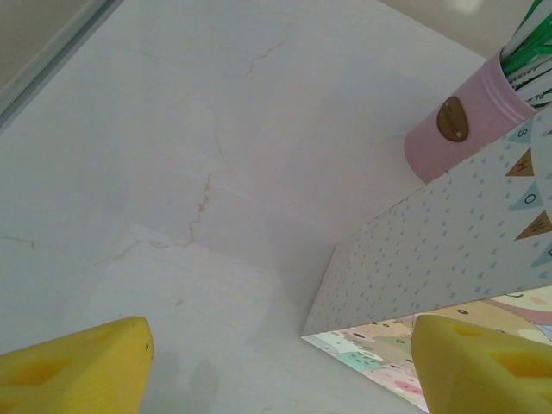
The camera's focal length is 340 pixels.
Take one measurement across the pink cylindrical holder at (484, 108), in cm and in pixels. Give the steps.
True size ≈ 15.0 cm
Edges: (406, 156), (511, 87)
Size in pixels = √((511 − 406)² + (156 − 87)²) = 126 px
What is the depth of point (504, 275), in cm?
13.9
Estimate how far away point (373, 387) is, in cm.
32.5
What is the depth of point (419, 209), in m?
0.24
